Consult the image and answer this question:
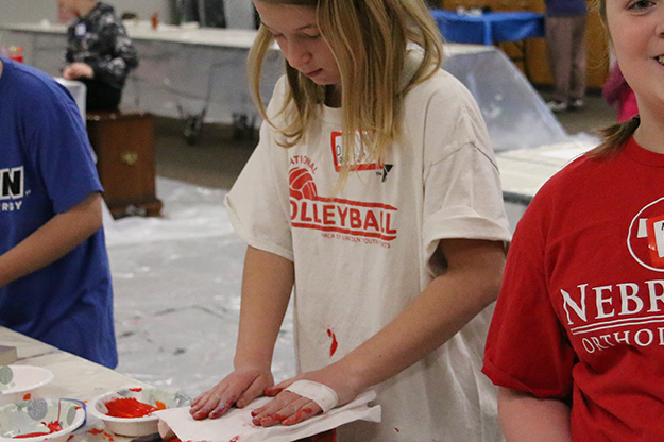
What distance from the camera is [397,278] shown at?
159 cm

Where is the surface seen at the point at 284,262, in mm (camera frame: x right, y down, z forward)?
(-68, 62, 1734)

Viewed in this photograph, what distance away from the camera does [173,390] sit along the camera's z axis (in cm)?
174

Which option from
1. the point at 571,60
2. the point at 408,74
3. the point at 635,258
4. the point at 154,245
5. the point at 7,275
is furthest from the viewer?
the point at 571,60

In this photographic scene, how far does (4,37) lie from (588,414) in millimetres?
8767

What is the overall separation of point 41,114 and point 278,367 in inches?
69.7

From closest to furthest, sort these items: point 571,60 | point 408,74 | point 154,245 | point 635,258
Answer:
point 635,258
point 408,74
point 154,245
point 571,60

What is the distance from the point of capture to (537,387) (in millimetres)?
1222

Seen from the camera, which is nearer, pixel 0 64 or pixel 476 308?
pixel 476 308

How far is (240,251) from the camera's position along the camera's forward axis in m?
5.37

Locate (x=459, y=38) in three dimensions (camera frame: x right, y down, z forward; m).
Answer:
(0.98, -1.40, 9.03)

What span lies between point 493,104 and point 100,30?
2226 millimetres

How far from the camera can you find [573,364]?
3.96ft

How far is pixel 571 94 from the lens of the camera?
29.4 ft

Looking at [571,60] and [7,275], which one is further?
[571,60]

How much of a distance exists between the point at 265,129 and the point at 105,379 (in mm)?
495

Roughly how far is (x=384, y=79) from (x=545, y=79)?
340 inches

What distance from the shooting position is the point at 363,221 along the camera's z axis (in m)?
1.60

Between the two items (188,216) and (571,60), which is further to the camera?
(571,60)

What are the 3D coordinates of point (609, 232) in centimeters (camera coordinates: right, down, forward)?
(26, 1, 110)

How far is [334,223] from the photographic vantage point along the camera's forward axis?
1634mm

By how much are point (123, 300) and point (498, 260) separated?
3.25 meters

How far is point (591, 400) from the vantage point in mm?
1152
